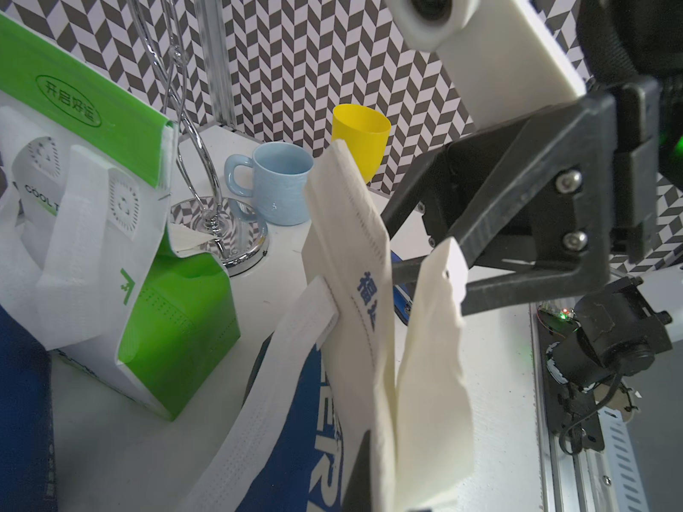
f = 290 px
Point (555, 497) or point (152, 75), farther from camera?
point (152, 75)
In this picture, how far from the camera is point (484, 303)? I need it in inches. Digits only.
4.0
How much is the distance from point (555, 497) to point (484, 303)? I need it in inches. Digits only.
13.4
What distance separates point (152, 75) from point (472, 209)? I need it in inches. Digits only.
24.2
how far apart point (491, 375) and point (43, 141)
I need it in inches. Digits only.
18.1
